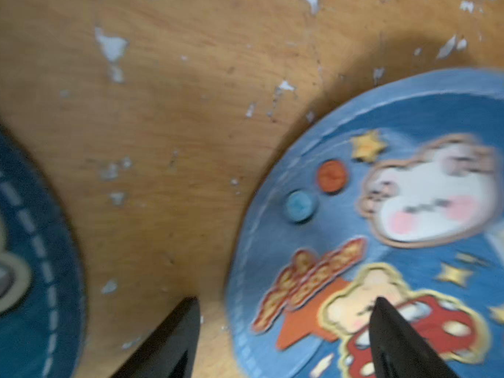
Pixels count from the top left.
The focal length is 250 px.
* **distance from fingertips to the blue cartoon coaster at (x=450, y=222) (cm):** 8.5
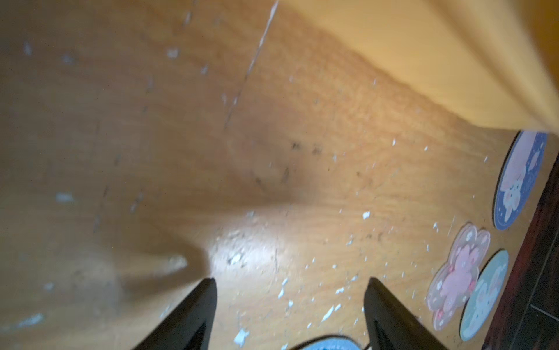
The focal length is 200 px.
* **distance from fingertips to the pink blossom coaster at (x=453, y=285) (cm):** 32.2
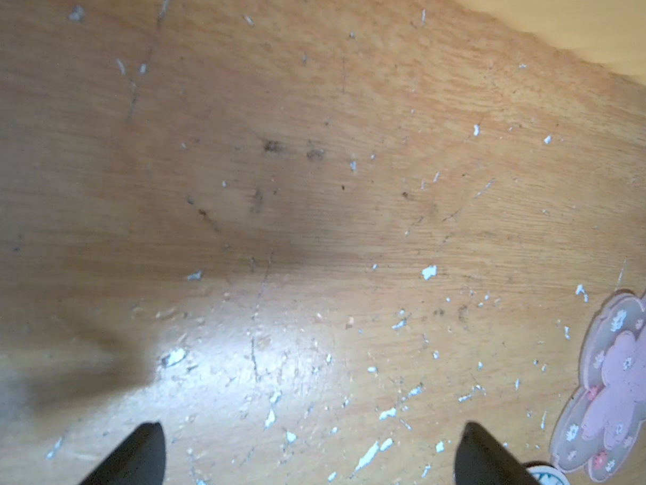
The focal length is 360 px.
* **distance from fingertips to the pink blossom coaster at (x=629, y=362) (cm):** 28.9
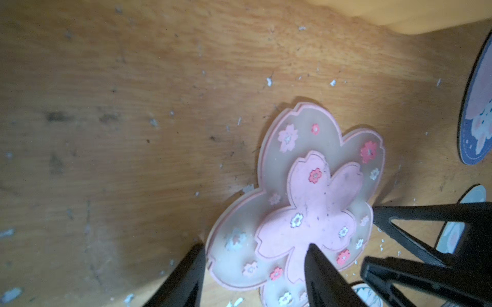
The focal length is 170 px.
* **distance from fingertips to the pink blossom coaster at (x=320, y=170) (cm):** 6.6
